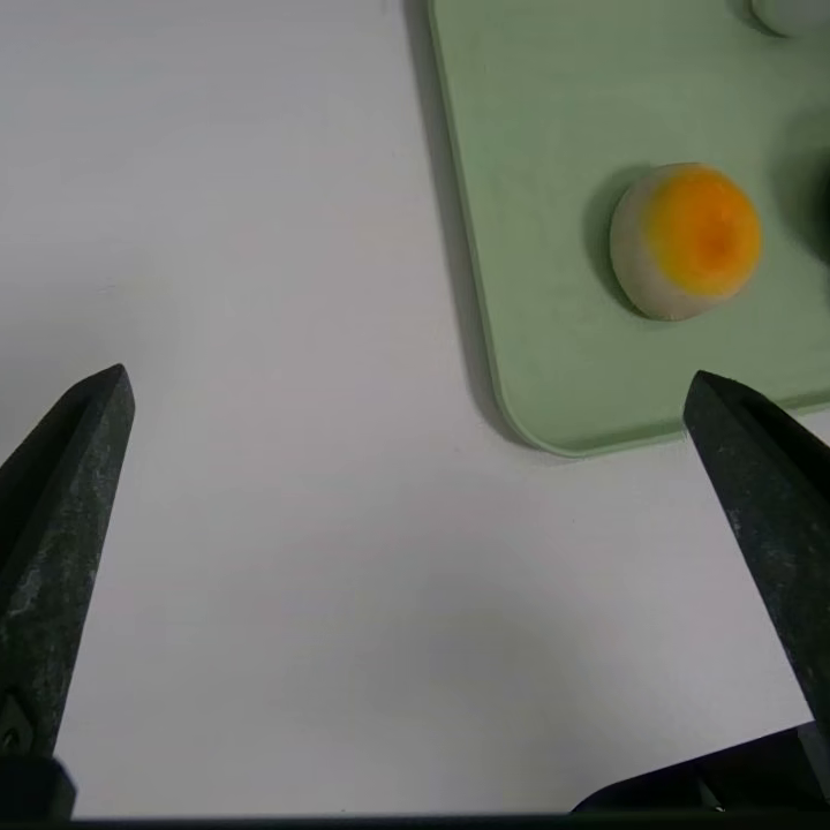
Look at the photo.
If the image were flipped top to bottom before planning, on which side, left or right, would the tray at pixel 598,90 appear?
Right
To slide the egg at pixel 685,223 toward the centre of the photo, which side of it should I push, right or left?
Right
